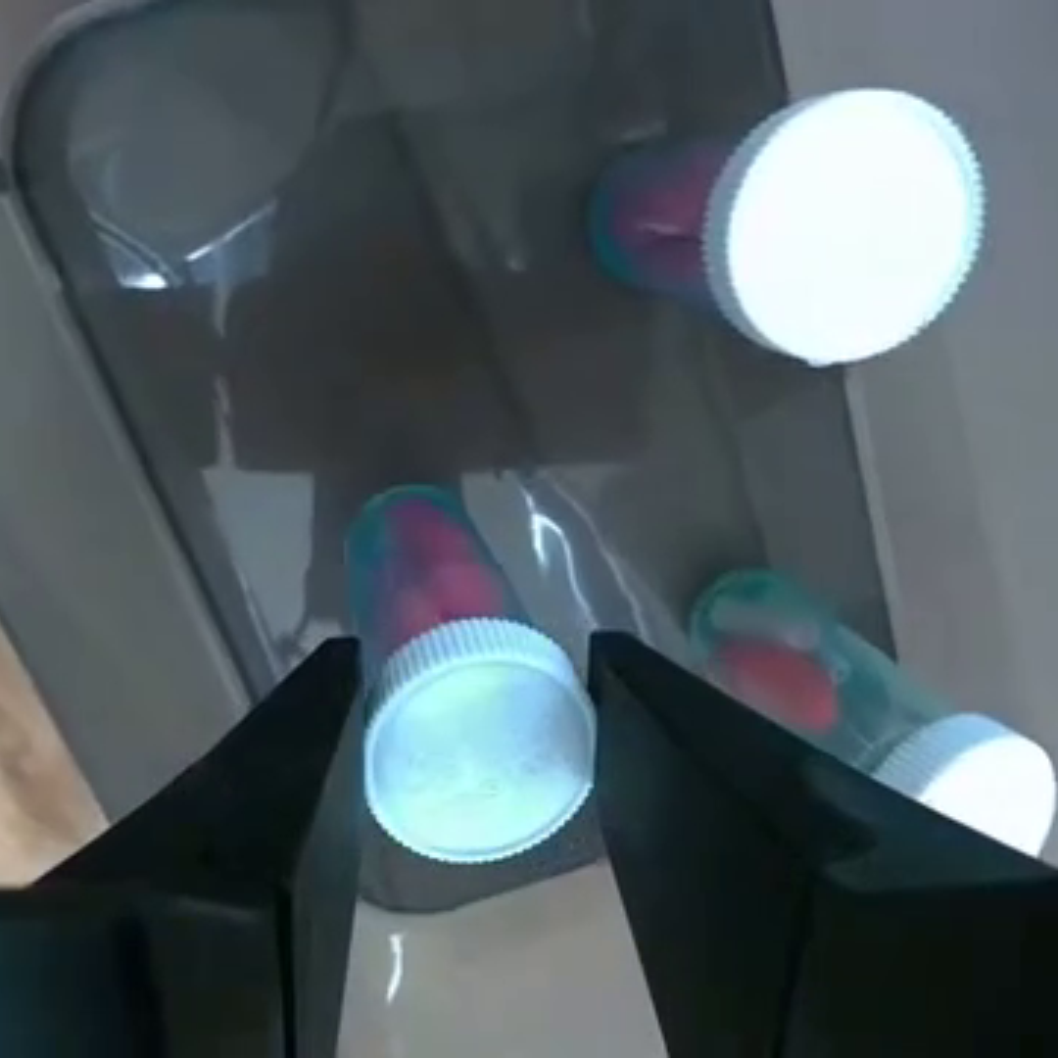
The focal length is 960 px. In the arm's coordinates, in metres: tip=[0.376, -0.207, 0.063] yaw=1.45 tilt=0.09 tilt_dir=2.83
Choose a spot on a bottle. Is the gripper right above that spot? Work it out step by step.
Bottle: at (462, 721)
Spot straight below the gripper: (495, 686)
Error right in the picture ≈ -0.004 m
Error up in the picture ≈ 0.002 m
Picture right, in the arm's axes = (cos(yaw), sin(yaw)) = (cos(1.45), sin(1.45)) = (0.121, 0.993)
Picture up, in the arm's axes = (-sin(yaw), cos(yaw)) = (-0.993, 0.121)
Move = error right × picture right + error up × picture up = -0.004 × (0.121, 0.993) + 0.002 × (-0.993, 0.121) = (-0.002, -0.004) m
Goal = tip + move = (0.376, -0.207) + (-0.002, -0.004) = (0.374, -0.211) m
Distance to move = √((-0.002)² + (-0.004)²) = 0.004 m
Lined up (within 0.02 m)? 0.004 < 0.02, so yes
